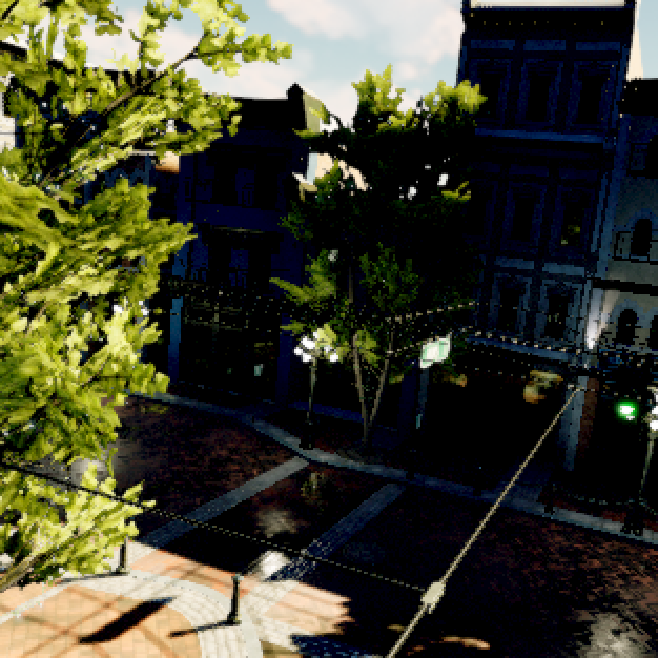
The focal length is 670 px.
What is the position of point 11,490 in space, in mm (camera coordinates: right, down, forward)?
(-2617, 1373, 6002)

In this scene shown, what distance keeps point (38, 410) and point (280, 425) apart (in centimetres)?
1805

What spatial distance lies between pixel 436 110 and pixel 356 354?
7407 mm

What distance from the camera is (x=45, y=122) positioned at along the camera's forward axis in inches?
241

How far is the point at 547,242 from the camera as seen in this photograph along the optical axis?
21.2 metres

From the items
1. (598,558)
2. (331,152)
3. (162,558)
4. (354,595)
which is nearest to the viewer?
(354,595)

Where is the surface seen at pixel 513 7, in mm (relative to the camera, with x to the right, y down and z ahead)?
(5820, -9913, 20508)

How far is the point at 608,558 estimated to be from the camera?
598 inches

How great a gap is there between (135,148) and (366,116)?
13571 mm

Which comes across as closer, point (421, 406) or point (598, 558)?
point (598, 558)

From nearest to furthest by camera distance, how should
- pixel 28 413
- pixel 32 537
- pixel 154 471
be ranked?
1. pixel 28 413
2. pixel 32 537
3. pixel 154 471

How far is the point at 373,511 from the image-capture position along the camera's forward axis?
17.0 m

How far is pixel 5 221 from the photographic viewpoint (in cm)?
502

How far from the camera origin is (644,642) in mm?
11870

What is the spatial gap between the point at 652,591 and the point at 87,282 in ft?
43.7

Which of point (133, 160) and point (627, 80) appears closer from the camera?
point (627, 80)

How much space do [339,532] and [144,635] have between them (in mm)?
5390

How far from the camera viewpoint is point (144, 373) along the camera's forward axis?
4.89 meters

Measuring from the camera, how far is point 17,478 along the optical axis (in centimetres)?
614

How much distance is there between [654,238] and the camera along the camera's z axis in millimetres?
19595

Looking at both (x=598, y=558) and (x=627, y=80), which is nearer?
(x=598, y=558)

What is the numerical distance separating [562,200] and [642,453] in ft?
27.7

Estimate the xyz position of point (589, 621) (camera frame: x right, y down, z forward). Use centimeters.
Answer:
(515, 574, 1249)
